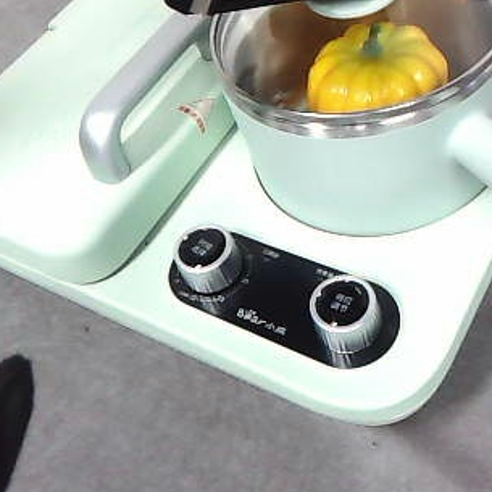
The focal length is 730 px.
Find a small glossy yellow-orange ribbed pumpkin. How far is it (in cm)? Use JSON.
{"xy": [386, 63], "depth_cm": 39.7}
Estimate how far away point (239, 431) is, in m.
0.399
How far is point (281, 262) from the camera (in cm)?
39.5
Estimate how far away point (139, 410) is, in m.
0.419
